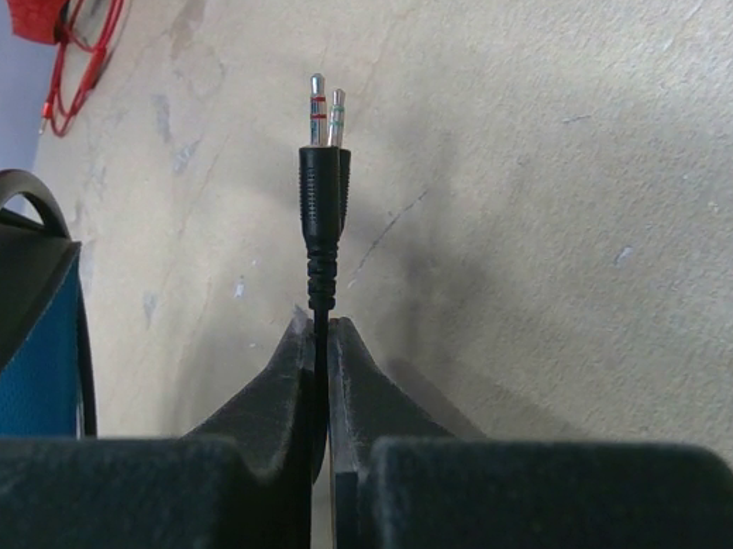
### Compute the depth of the spot at <536, 299> in camera coordinates. Give it in mm.
About 125 millimetres.

### Out of the spot at <587, 96> and the spot at <16, 247>, which one is the farther away?
Probably the spot at <16, 247>.

### I want to know how far the spot at <420, 417> is from the spot at <17, 242>. Give it in mm.
That's roughly 133 millimetres.

### dist the spot at <587, 96> to the spot at <16, 247> (mm)?
About 148 millimetres.

